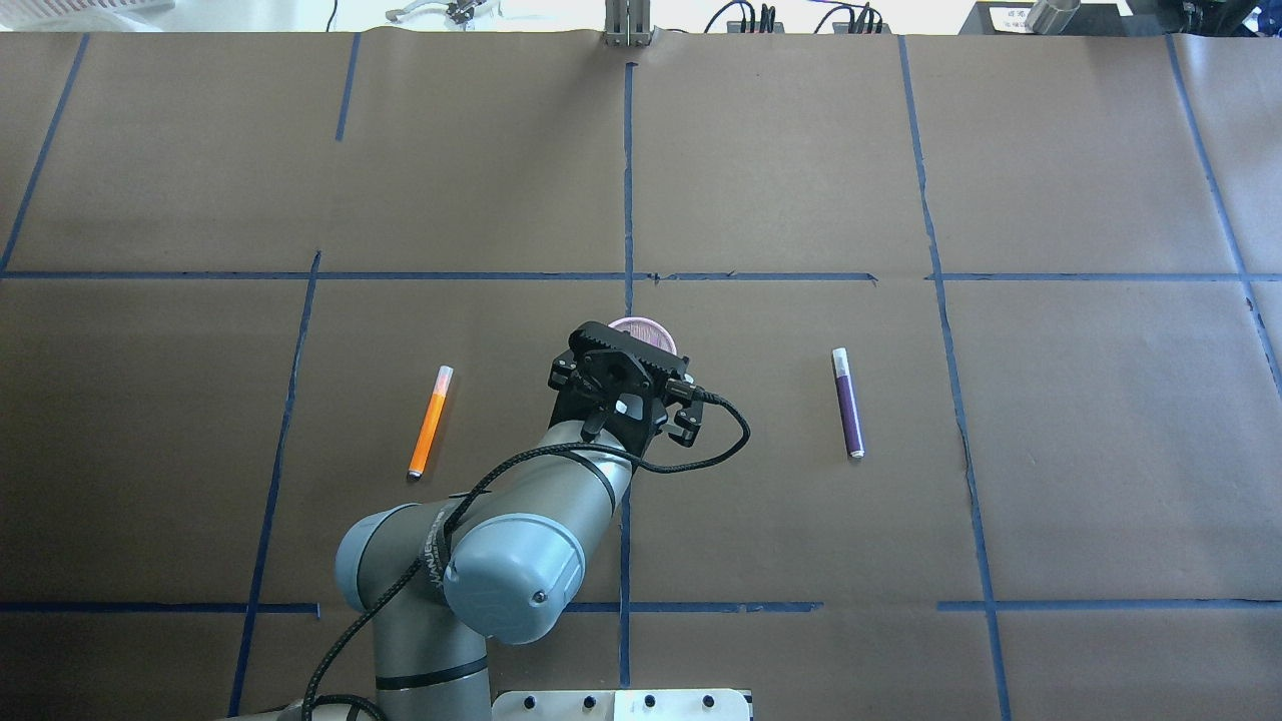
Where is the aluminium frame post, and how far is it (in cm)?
(627, 22), 99.3 cm
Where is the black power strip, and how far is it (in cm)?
(747, 23), 112.8 cm
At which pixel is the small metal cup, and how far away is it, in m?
(1050, 17), 1.075 m
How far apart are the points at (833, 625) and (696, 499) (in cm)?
19.8
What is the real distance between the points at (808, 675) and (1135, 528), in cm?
41.2
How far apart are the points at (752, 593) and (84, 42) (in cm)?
120.9
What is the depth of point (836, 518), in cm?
79.4
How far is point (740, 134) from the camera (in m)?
0.980
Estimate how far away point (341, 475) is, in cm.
80.3
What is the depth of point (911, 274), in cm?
90.2
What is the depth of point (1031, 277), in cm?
89.9
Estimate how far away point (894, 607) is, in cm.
76.0
